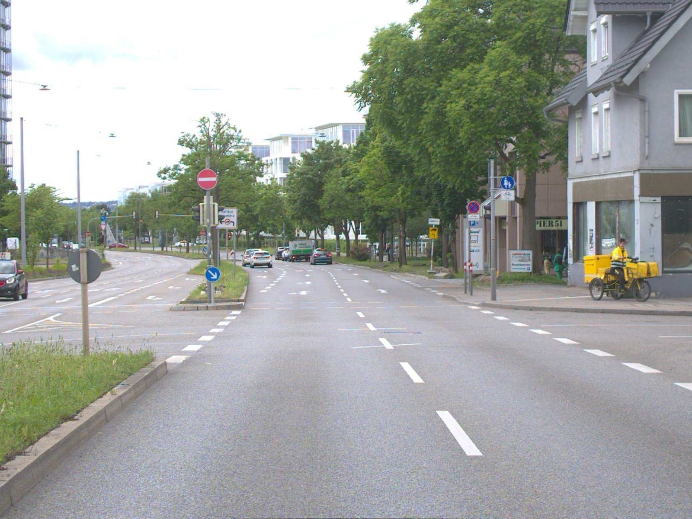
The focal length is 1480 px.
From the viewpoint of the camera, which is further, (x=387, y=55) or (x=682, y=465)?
(x=387, y=55)

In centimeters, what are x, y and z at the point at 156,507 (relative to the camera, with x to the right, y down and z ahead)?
(-115, 149, 900)

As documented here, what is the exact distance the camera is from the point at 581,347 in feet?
77.6

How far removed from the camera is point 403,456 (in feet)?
37.0

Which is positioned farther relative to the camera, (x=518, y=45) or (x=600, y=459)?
(x=518, y=45)

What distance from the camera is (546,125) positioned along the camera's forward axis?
5925 centimetres

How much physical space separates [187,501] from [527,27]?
53706mm

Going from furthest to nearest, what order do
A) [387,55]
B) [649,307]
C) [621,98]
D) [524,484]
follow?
1. [387,55]
2. [621,98]
3. [649,307]
4. [524,484]

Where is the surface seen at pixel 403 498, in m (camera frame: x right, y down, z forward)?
(0.36, 1.50, 9.32)

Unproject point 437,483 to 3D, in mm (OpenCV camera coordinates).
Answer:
(611, 1495, 9947)

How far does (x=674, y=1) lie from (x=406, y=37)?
619 inches

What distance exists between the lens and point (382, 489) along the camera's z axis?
962 centimetres

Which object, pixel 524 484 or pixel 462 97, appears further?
pixel 462 97

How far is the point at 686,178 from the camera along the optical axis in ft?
137

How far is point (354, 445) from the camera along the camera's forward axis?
11769 mm

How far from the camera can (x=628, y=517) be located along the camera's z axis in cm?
870

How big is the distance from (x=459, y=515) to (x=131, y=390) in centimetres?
630

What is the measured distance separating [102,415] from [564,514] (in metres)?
4.91

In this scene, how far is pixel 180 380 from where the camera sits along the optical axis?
17091 mm

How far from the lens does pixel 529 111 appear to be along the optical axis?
184 ft

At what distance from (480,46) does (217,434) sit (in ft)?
157

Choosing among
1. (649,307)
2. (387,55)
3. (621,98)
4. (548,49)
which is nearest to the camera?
(649,307)

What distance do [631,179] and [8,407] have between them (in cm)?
3457
